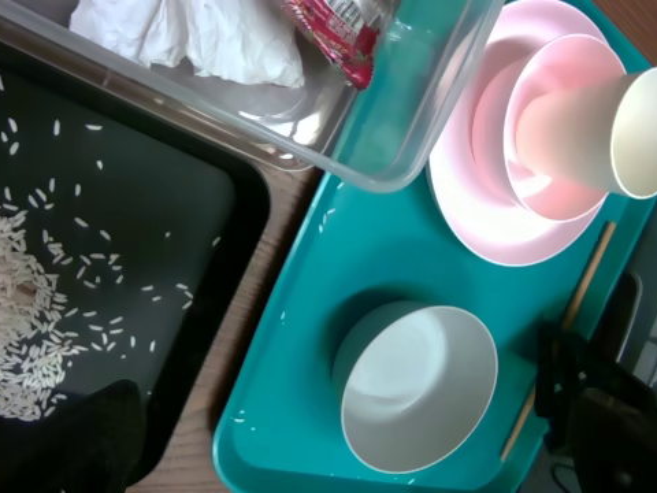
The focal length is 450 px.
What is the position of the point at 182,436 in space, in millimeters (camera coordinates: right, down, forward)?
(-91, 120, 285)

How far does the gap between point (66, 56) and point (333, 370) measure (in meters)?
0.234

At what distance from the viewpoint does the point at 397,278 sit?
1.036ft

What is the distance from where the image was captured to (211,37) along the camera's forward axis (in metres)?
0.227

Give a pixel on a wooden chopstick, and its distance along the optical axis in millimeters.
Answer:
[581, 292], 387 millimeters

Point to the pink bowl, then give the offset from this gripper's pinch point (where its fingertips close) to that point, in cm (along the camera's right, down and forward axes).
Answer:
[498, 121], offset (10.4, -11.5, 18.4)

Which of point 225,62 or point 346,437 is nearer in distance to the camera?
point 225,62

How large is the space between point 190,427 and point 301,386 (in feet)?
0.243

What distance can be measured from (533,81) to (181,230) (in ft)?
0.846

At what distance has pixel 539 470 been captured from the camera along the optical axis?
39.6cm

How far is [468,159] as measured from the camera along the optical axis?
305 mm

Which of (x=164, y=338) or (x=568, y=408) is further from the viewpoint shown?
(x=568, y=408)

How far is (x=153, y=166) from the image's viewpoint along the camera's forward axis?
24.4cm

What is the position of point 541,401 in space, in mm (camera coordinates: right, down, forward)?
(169, 123, 339)

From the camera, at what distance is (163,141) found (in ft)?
0.796

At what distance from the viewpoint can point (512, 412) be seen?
394 mm

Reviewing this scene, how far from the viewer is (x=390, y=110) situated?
22.7 centimetres

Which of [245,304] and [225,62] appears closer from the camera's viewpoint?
[225,62]

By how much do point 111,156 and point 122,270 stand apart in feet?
0.200
